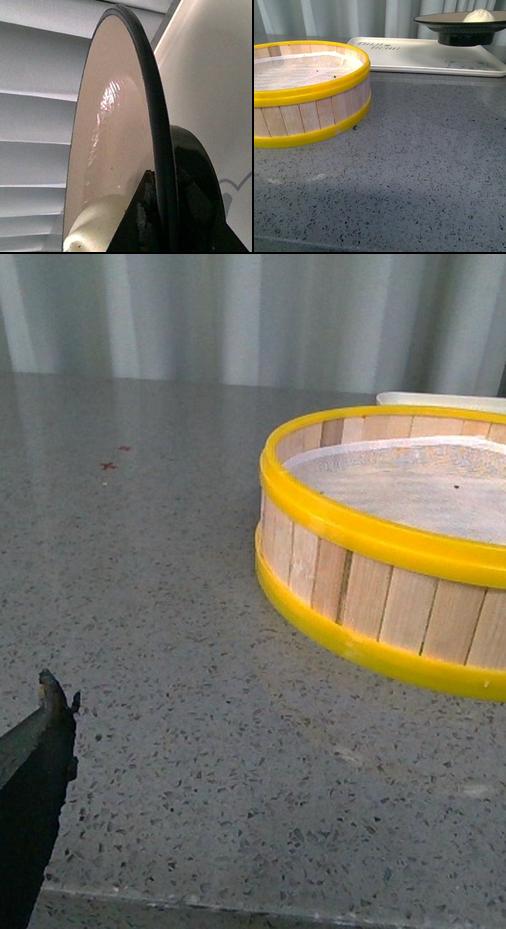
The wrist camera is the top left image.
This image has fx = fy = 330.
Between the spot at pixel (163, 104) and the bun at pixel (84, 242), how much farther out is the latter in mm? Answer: Depth difference is 74 mm.
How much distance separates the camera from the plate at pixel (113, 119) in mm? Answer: Depth: 202 mm.
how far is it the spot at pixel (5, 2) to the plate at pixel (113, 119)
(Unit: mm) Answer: Around 187 mm, point to point.
